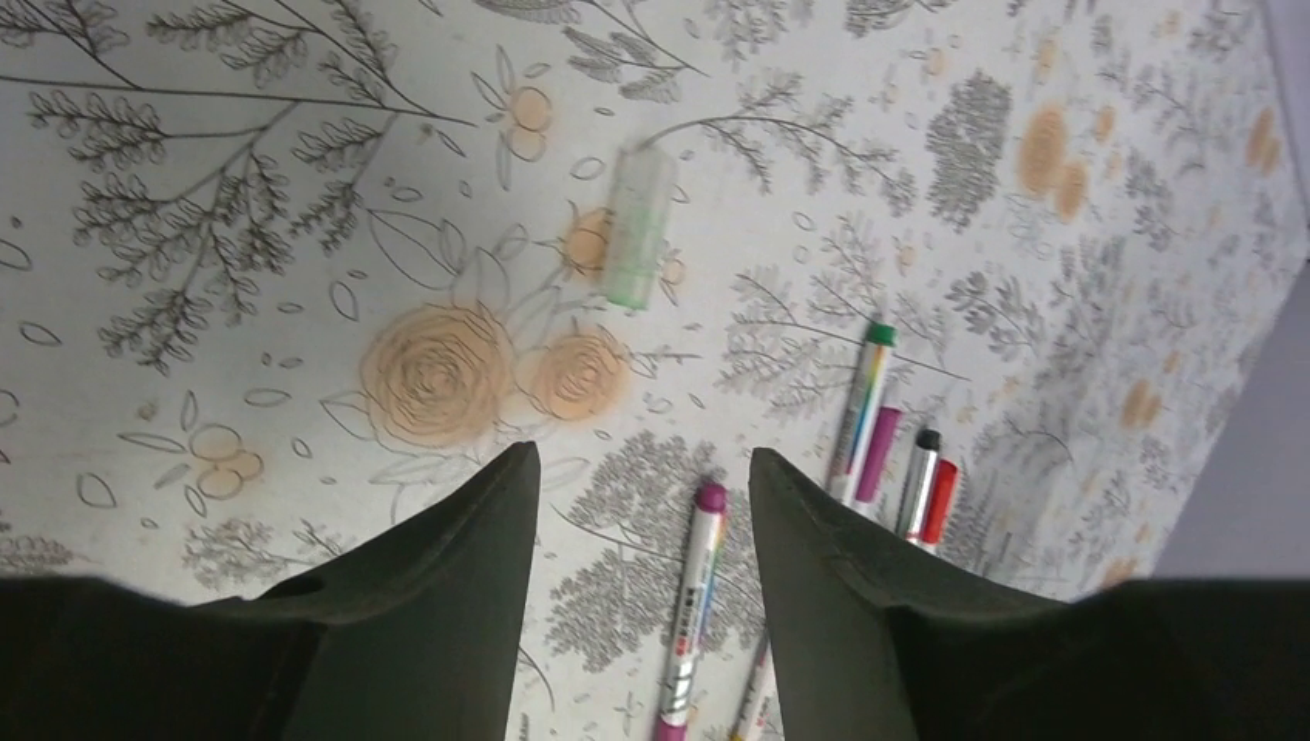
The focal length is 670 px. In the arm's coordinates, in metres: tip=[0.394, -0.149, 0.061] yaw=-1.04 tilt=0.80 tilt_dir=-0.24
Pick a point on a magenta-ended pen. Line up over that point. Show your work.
Magenta-ended pen: at (711, 497)
Where the gripper would land: (541, 393)
Offset right in the image ≈ 0.059 m
Offset up in the image ≈ -0.050 m
Image right, in the arm's axes = (cos(yaw), sin(yaw)) = (cos(-1.04), sin(-1.04)) = (0.506, -0.862)
Image up, in the arm's axes = (-sin(yaw), cos(yaw)) = (0.862, 0.506)
Move = offset right × image right + offset up × image up = 0.059 × (0.506, -0.862) + (-0.050) × (0.862, 0.506) = (-0.013, -0.076) m
Goal = tip + move = (0.394, -0.149) + (-0.013, -0.076) = (0.381, -0.225) m
Length of the move = √((-0.013)² + (-0.076)²) = 0.077 m
Lined up to begin with (within 0.02 m)? 0.077 ≥ 0.02, so no
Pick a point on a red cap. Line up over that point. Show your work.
Red cap: at (943, 485)
Where the gripper would land: (541, 393)
Offset right in the image ≈ 0.207 m
Offset up in the image ≈ -0.090 m
Image right, in the arm's axes = (cos(yaw), sin(yaw)) = (cos(-1.04), sin(-1.04)) = (0.506, -0.862)
Image up, in the arm's axes = (-sin(yaw), cos(yaw)) = (0.862, 0.506)
Move = offset right × image right + offset up × image up = 0.207 × (0.506, -0.862) + (-0.090) × (0.862, 0.506) = (0.027, -0.224) m
Goal = tip + move = (0.394, -0.149) + (0.027, -0.224) = (0.421, -0.373) m
Length of the move = √(0.027² + (-0.224)²) = 0.226 m
Lined up to begin with (within 0.02 m)? 0.226 ≥ 0.02, so no
